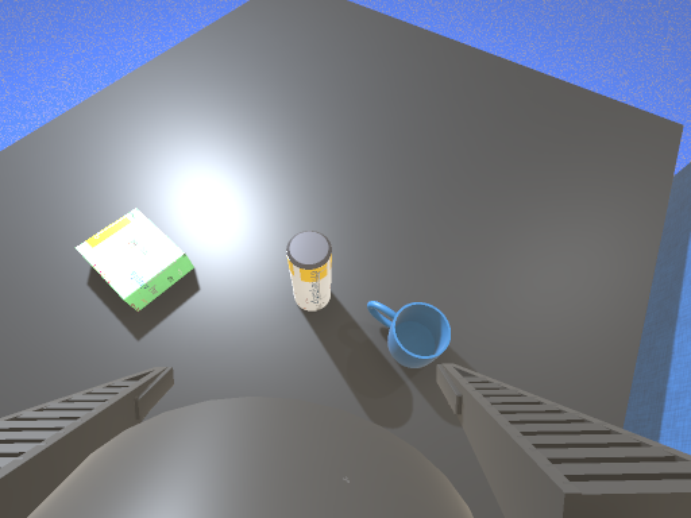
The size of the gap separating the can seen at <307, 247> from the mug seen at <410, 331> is 5.5 centimetres.
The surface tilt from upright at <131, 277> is 90 deg.
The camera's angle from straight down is 30 deg.
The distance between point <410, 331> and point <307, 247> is 20.1 centimetres.
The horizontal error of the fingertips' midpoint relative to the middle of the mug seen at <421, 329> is 17.6 centimetres.
